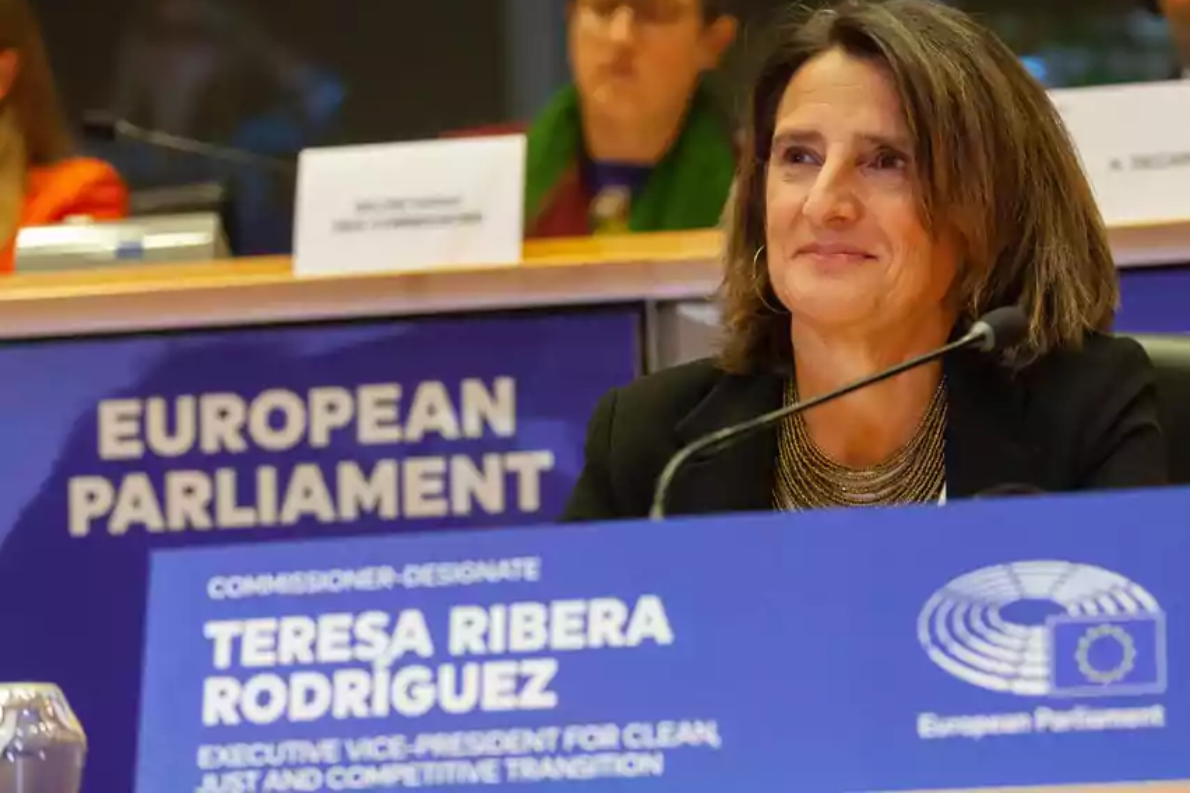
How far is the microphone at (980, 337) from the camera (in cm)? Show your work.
Opposite edges: (652, 492), (1021, 310)
True size across the view ≈ 30.3 cm
Size in the image = √((1021 - 652)² + (492 - 310)²) = 411 px
Focal length ≈ 4510 px
Depth = focal length × true size / size in the image = 4510 × 30.3 / 411 = 332.5 cm
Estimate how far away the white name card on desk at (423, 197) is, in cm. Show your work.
Opposite edges: (294, 211), (523, 200)
True size across the view ≈ 31.4 cm
Size in the image = √((523 - 294)² + (211 - 200)²) = 229 px
Depth = focal length × true size / size in the image = 4510 × 31.4 / 229 = 618.4 cm
